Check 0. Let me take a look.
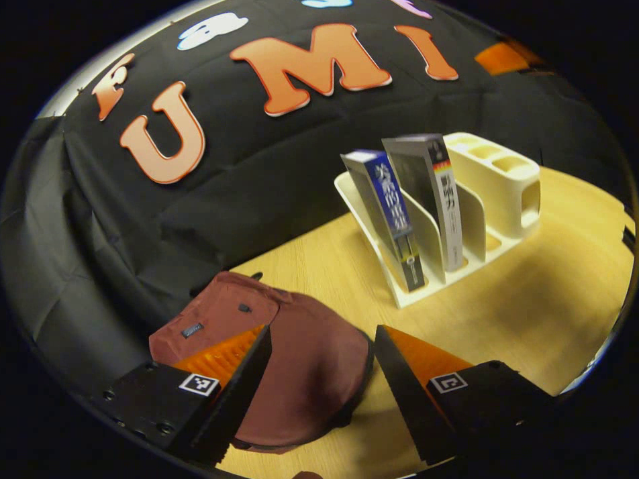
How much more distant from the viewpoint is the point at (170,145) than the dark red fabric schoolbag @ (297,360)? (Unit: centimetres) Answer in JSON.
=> {"value_cm": 20.3}
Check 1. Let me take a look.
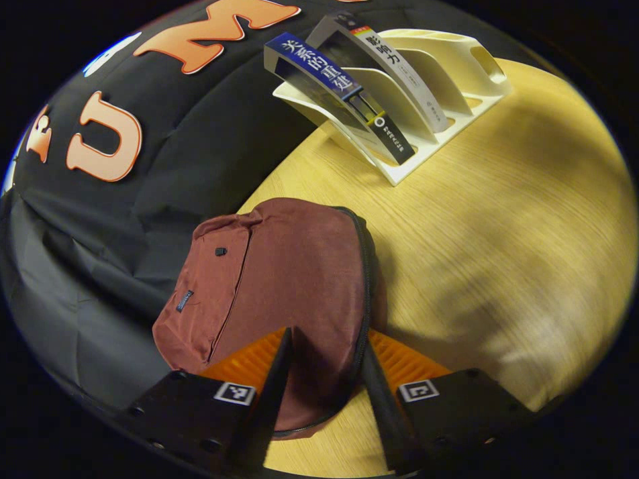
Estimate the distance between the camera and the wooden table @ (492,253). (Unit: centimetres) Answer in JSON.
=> {"value_cm": 14.9}
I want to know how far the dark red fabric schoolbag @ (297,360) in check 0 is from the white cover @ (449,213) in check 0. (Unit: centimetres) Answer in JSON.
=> {"value_cm": 30.7}
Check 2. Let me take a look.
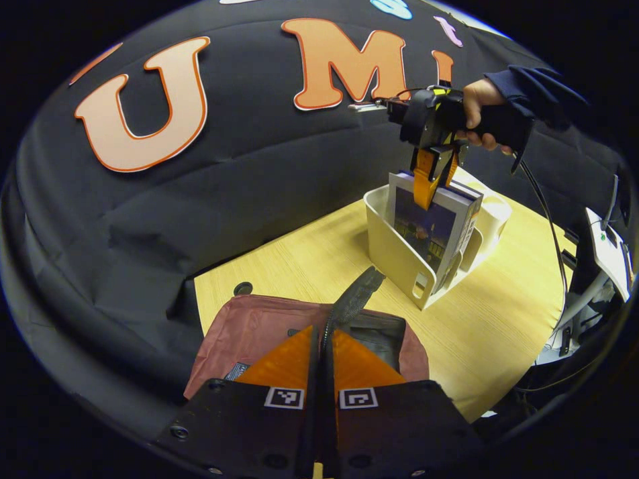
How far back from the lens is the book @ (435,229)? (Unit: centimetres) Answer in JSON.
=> {"value_cm": 32.6}
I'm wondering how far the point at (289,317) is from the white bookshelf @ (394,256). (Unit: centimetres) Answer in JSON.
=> {"value_cm": 25.2}
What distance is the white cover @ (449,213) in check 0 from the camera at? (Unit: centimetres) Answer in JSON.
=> {"value_cm": 26.9}
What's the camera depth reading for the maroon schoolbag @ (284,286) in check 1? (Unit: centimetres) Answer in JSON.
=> {"value_cm": 17.9}
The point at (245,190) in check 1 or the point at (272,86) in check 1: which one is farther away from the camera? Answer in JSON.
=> {"value": "point at (245,190) in check 1"}
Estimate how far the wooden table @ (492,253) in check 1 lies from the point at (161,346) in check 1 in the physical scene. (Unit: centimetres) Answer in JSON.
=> {"value_cm": 43.2}
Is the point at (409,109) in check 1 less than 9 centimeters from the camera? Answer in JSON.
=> {"value": false}
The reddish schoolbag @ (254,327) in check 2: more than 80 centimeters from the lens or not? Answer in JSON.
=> {"value": false}
